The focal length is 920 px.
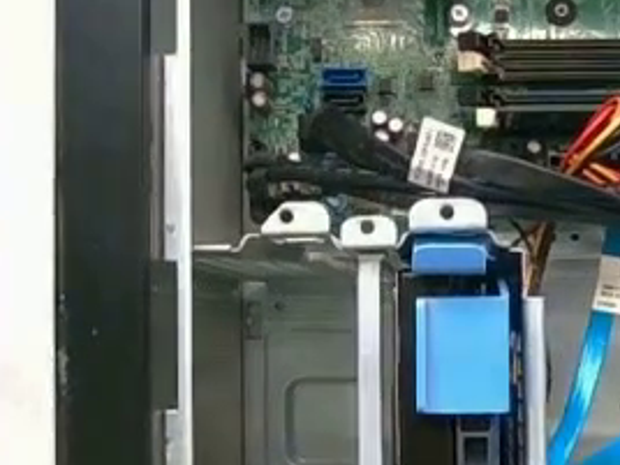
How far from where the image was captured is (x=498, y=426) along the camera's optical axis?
0.671ft

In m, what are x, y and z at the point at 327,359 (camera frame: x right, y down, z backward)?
(0.007, 0.050, -0.361)

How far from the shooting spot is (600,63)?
13.12 inches

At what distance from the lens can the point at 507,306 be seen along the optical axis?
8.36 inches

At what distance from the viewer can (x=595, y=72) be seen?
1.095 ft

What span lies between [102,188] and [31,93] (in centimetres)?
21.0

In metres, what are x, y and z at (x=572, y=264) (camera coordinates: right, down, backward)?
(0.103, 0.013, -0.350)

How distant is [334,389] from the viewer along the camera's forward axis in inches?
14.17

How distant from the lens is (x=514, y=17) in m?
0.35

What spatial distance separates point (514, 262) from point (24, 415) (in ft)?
0.80

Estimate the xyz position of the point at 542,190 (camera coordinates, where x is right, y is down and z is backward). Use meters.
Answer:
(0.070, -0.013, -0.271)

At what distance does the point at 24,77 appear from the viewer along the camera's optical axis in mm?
395

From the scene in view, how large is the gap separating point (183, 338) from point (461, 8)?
0.664 ft

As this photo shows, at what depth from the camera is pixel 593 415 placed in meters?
0.34

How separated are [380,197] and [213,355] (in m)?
0.08

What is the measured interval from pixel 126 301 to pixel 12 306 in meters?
0.21

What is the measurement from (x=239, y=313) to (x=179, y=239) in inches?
6.30

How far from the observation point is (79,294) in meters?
0.20
